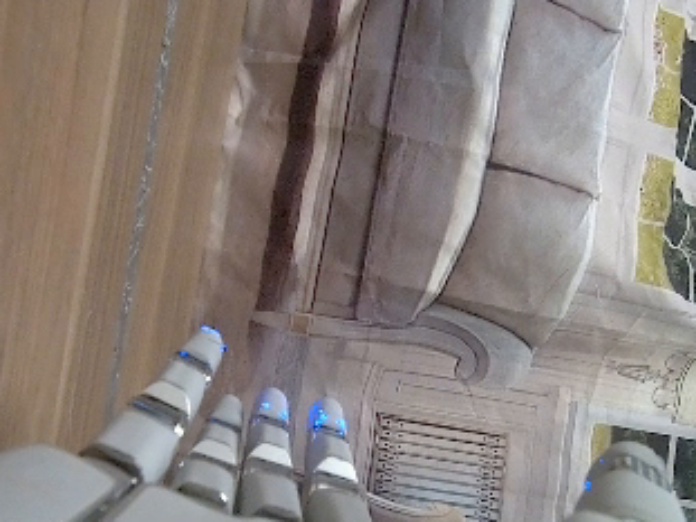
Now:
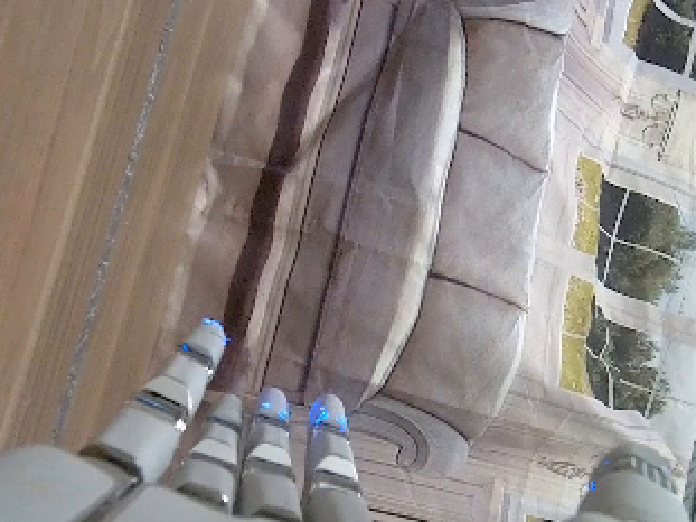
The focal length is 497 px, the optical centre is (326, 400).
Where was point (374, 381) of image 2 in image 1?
[430, 290]
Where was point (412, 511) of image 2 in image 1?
[471, 424]
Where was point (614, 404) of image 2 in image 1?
[695, 297]
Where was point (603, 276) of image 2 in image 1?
[683, 154]
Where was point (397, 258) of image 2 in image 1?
[451, 150]
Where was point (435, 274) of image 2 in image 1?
[494, 164]
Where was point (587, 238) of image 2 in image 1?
[667, 109]
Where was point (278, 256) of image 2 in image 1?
[321, 161]
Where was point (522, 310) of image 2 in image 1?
[592, 198]
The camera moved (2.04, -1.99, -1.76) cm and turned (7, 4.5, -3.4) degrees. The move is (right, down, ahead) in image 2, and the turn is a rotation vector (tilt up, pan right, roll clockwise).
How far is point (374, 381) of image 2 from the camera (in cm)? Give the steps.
Match in image 1: (430, 290)
Lens distortion: small, but non-square pixels can throw off triangulation
Depth by eye ≈ 62.1 cm
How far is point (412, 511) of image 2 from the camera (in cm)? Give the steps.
Match in image 1: (471, 424)
Lens distortion: small, but non-square pixels can throw off triangulation
Depth by eye ≈ 68.9 cm
